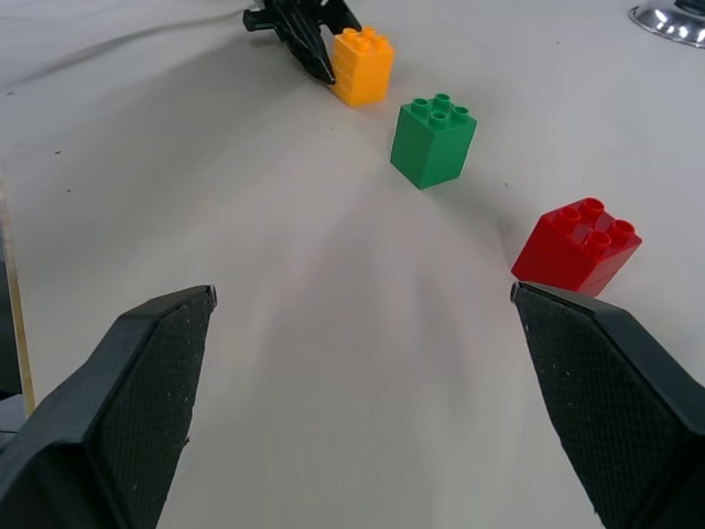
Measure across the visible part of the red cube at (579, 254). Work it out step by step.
Actual size ≈ 4.2 cm
Edges: (535, 223), (612, 278)
Size in pixels = √((612 - 535)² + (278 - 223)²) = 95 px
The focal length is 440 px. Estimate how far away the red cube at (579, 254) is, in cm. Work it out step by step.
Depth = focal length · actual size / size in pixels = 440 · 4.2 / 95 = 19.5 cm
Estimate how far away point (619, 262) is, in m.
0.187
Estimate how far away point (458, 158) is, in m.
0.251
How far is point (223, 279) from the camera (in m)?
0.201
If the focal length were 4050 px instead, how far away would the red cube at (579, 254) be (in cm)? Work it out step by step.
Depth = focal length · actual size / size in pixels = 4050 · 4.2 / 95 = 179.1 cm
